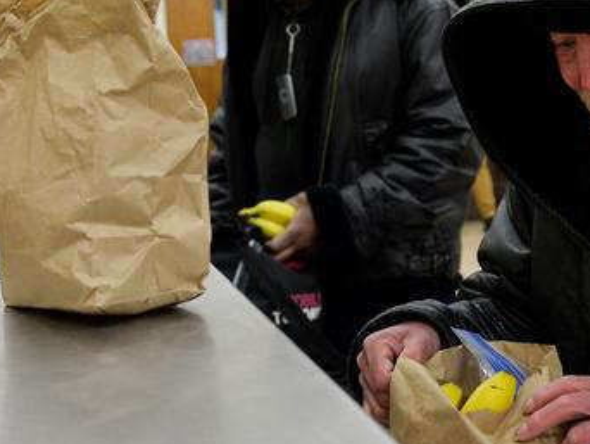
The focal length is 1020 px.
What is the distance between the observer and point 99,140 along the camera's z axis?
892mm

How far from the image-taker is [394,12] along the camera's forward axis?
249 centimetres

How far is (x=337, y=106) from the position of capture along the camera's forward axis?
251 centimetres

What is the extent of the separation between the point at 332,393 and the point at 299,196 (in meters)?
1.74

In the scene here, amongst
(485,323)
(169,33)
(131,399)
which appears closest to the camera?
(131,399)

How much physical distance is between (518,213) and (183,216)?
2.44 ft

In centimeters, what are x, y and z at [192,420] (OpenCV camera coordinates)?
(-6, 12, 64)

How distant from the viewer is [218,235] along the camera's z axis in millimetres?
2884

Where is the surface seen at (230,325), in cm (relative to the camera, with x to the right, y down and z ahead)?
(-6, 9, 88)

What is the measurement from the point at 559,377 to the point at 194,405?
0.60 meters

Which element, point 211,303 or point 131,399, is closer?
point 131,399

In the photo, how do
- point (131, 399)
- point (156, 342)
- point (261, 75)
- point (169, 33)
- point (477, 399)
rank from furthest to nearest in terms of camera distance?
point (169, 33) > point (261, 75) > point (477, 399) > point (156, 342) > point (131, 399)

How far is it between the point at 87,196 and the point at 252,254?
142cm

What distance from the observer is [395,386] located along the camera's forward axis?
1.04 m

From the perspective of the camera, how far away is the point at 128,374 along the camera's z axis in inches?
29.9

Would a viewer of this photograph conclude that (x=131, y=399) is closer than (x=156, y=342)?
Yes

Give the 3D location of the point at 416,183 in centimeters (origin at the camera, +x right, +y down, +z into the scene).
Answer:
(29, -9, 246)

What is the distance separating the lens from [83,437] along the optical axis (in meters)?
0.62

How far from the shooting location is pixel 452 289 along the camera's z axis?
2609mm

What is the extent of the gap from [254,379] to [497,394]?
42 cm

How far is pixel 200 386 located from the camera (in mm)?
715

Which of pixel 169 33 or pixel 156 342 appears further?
pixel 169 33

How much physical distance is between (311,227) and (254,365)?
1.61 meters
